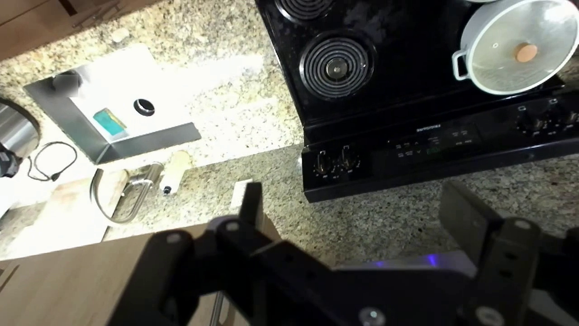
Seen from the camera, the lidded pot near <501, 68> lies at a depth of 33in.
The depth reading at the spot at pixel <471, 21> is 33in.
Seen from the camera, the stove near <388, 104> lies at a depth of 40in.
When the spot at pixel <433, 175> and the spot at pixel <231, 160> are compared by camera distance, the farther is the spot at pixel <231, 160>.
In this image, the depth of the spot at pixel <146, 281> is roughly 3in.
